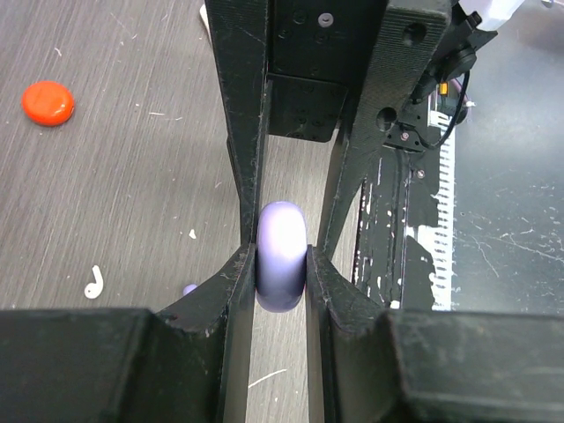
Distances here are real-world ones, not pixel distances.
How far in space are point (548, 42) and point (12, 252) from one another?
2.686 ft

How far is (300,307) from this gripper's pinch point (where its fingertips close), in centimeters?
25.7

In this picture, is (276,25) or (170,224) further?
(170,224)

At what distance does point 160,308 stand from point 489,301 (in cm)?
39.8

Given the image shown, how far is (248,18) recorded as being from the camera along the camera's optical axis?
0.388ft

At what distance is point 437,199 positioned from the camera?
17.93 inches

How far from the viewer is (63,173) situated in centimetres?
37.3

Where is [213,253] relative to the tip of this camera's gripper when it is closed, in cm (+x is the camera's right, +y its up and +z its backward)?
(-7.4, -2.8, -23.5)

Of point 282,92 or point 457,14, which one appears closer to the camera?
point 282,92

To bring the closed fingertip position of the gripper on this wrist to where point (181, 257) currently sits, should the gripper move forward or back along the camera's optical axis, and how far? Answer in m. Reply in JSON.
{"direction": "forward", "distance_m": 0.227}

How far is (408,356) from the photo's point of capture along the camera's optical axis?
35 millimetres

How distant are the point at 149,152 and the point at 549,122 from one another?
1.924ft

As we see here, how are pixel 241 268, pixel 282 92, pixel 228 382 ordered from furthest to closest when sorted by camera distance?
pixel 282 92
pixel 241 268
pixel 228 382

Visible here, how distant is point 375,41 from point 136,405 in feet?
0.414

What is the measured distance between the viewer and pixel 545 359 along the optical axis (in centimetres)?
3.2

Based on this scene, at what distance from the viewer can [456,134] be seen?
1.602 ft

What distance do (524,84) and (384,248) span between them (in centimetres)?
37.3

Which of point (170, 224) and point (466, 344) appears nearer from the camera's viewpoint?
point (466, 344)

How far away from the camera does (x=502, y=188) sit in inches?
18.95

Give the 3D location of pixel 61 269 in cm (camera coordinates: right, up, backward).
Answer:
(-22.7, -5.8, -35.0)

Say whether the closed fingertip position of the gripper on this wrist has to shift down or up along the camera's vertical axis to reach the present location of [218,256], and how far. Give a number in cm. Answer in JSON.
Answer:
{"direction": "down", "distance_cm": 3.2}

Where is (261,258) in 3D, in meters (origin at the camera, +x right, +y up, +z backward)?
(-0.008, -0.018, -0.135)

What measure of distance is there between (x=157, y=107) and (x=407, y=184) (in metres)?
0.330

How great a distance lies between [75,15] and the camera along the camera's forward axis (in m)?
0.421

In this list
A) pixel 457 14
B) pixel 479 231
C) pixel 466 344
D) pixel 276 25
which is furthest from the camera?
pixel 479 231

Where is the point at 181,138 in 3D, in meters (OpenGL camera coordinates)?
(-0.120, 0.088, -0.409)

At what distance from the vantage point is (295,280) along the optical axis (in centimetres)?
13.4
